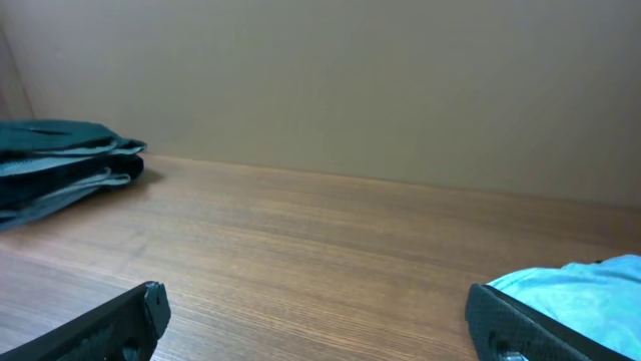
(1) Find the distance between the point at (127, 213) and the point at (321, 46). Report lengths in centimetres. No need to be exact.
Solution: Around 42 cm, point to point.
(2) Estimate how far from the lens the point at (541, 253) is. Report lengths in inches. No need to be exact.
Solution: 16 in.
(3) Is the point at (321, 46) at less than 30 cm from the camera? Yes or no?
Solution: no
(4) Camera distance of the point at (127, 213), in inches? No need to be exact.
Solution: The depth is 21 in.
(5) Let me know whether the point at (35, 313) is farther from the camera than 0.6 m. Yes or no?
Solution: no
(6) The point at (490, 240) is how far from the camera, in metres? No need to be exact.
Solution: 0.44 m from the camera.
